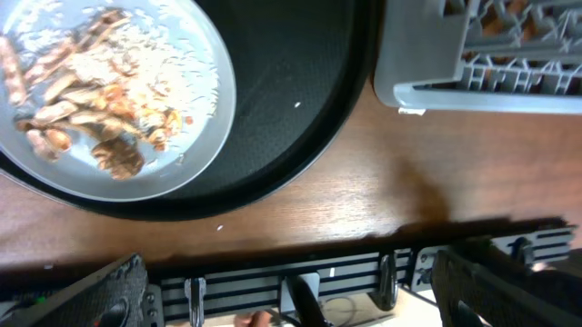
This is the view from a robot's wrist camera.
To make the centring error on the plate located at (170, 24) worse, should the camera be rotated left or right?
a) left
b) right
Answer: b) right
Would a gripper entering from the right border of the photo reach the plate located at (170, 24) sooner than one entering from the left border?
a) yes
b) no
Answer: b) no
